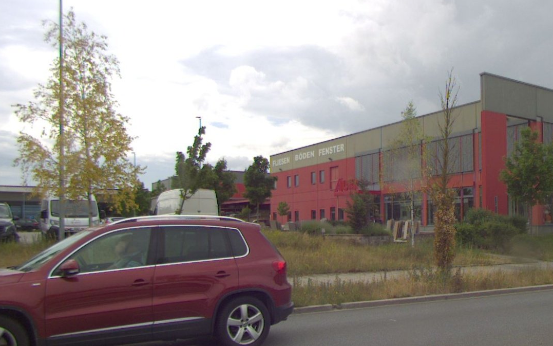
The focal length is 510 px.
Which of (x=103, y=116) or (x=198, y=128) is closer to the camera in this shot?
(x=103, y=116)

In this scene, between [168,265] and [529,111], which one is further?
[529,111]

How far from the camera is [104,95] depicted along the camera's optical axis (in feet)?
53.2

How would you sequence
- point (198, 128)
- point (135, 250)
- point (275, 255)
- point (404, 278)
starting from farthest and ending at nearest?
point (198, 128) → point (404, 278) → point (275, 255) → point (135, 250)

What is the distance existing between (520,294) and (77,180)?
1199 cm

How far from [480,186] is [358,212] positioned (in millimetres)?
10986

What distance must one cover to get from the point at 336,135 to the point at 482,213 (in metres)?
34.0

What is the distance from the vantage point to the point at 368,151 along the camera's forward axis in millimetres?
56318

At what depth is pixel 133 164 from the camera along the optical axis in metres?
16.1

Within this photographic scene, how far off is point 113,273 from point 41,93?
1113 cm

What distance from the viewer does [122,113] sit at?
15817 millimetres

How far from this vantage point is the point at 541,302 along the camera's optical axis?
9287 mm

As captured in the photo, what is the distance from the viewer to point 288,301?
6.67 metres

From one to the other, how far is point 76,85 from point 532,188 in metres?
21.4

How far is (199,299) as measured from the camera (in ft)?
19.8

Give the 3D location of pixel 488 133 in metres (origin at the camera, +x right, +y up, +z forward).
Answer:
(15.34, 2.80, 35.18)

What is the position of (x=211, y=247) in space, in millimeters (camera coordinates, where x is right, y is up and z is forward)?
(-782, -876, 6333)

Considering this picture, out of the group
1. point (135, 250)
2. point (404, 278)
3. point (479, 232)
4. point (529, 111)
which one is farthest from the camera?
point (529, 111)

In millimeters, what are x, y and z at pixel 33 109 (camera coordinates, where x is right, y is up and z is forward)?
(-6759, 1657, 15643)

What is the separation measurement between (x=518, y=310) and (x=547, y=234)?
2655cm

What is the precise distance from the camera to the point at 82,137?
15.1 meters

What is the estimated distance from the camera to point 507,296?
10291 millimetres
